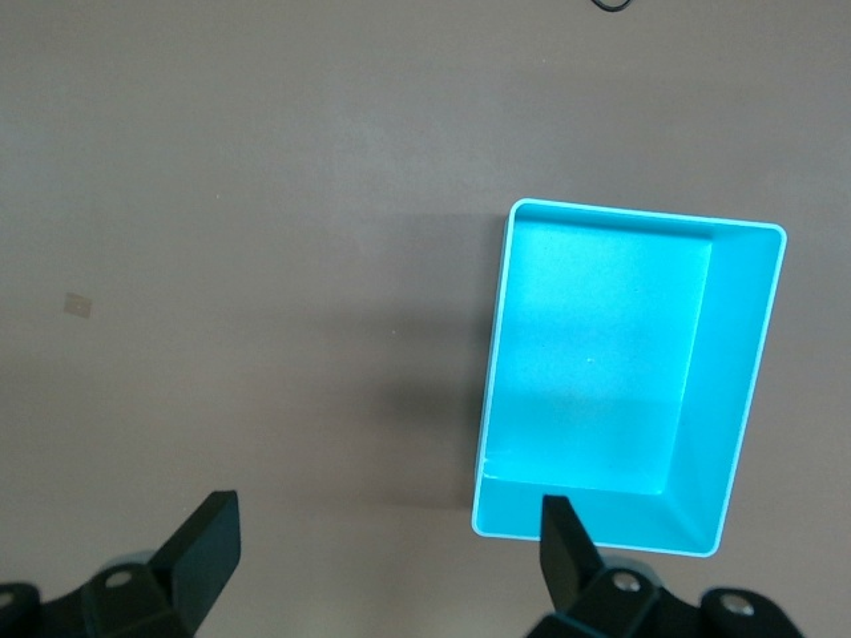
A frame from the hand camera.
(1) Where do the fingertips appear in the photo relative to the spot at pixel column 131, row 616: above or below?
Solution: above
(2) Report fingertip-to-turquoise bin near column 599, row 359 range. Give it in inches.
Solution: 17.4 inches
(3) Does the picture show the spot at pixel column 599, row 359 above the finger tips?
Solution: yes
